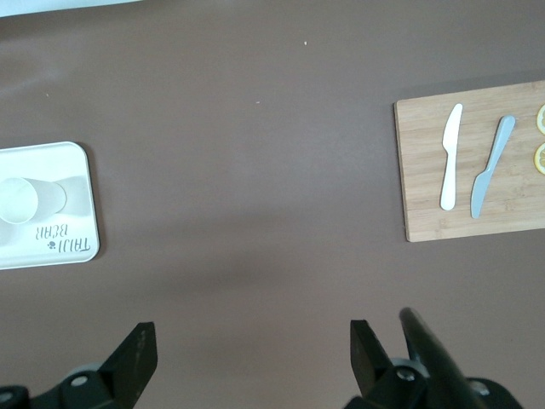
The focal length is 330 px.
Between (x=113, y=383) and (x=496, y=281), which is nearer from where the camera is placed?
(x=113, y=383)

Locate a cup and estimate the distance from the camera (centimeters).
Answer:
[19,199], 54.9 centimeters

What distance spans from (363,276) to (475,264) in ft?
0.63

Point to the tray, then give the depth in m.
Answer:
[51,246], 0.613 m

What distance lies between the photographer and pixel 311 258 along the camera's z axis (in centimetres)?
58.3

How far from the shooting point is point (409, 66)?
21.49 inches

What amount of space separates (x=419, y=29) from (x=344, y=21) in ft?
0.41

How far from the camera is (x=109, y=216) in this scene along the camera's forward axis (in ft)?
1.98

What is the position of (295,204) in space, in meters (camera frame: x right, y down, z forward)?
(0.036, -0.003, 0.577)

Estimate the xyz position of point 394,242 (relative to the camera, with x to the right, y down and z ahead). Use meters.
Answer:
(0.208, 0.063, 0.570)

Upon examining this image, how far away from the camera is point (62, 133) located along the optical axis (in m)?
0.60

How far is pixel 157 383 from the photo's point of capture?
0.62 metres

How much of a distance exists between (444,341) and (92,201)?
68.1 centimetres

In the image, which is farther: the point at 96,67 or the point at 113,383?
the point at 96,67

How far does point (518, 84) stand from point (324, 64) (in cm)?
31.2

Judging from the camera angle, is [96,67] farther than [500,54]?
Yes

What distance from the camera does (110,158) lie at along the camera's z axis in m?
0.59

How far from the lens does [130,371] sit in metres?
0.12

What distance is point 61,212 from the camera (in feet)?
1.99
